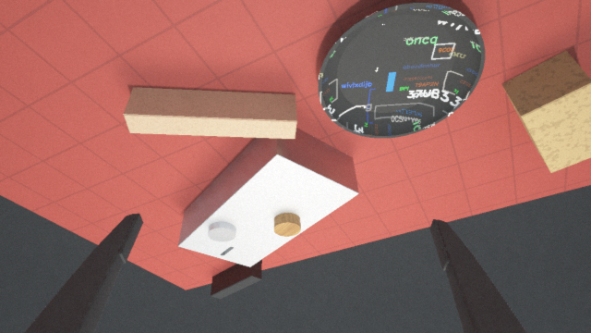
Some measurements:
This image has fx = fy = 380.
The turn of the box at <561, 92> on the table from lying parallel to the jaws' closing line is 50°.
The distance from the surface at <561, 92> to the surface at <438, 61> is 83mm.
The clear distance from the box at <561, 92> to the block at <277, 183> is 133mm.
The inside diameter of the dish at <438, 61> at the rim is 107mm.
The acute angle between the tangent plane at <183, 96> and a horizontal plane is 90°.
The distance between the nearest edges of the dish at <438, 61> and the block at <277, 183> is 34mm.
